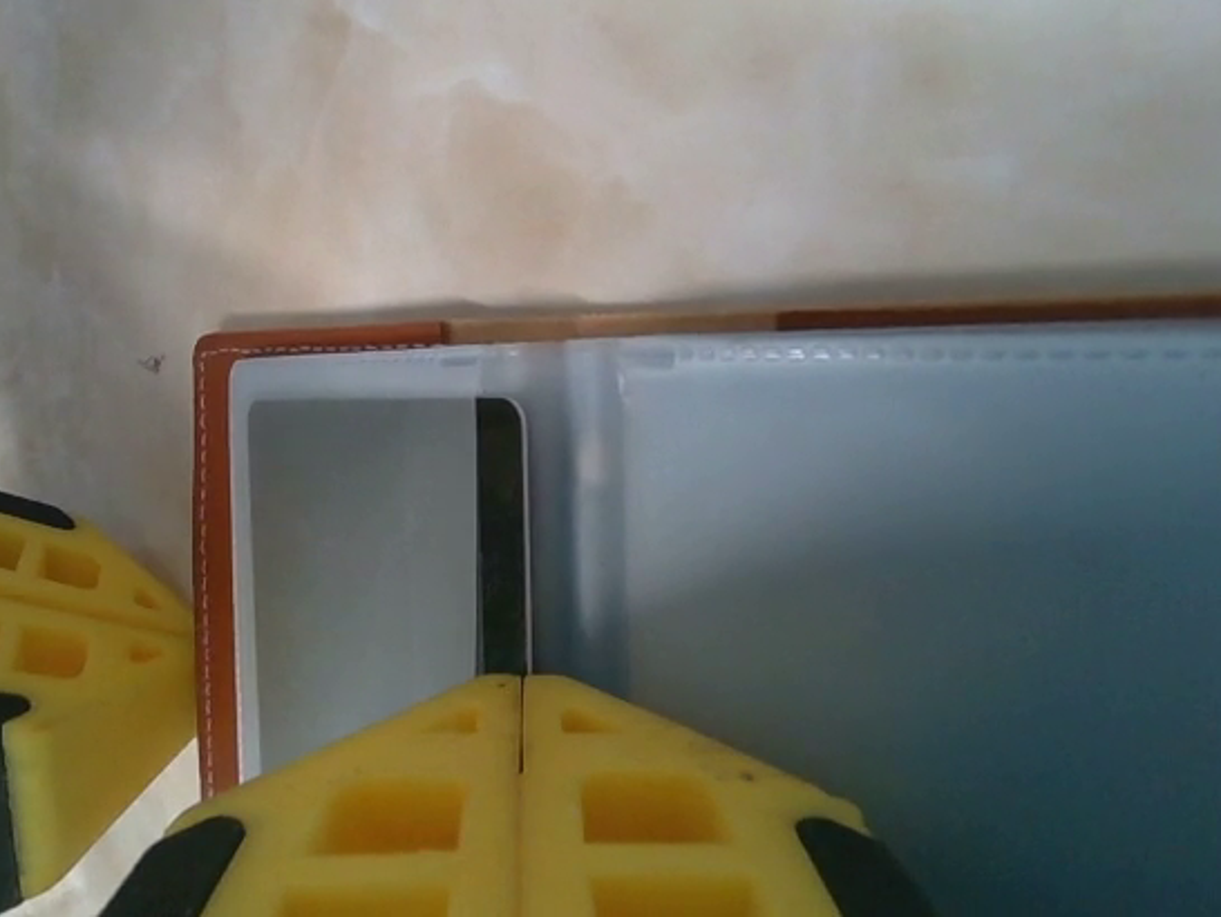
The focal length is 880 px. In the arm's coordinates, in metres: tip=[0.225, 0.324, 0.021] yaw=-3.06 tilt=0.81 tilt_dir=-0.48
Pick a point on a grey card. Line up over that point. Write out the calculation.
Grey card: at (363, 562)
Going straight down, the gripper lands at: (592, 688)
Offset right in the picture ≈ -0.031 m
Offset up in the picture ≈ 0.012 m
Picture right, in the arm's axes = (cos(yaw), sin(yaw)) = (cos(-3.06), sin(-3.06)) = (-0.997, -0.082)
Picture up, in the arm's axes = (-sin(yaw), cos(yaw)) = (0.082, -0.997)
Move = offset right · picture right + offset up · picture up = -0.031 · (-0.997, -0.082) + 0.012 · (0.082, -0.997) = (0.032, -0.009) m
New position = tip + move = (0.225, 0.324) + (0.032, -0.009) = (0.257, 0.315) m
Length of the move = √(0.032² + (-0.009)²) = 0.033 m
Lined up already (within 0.02 m)? 0.033 ≥ 0.02, so no
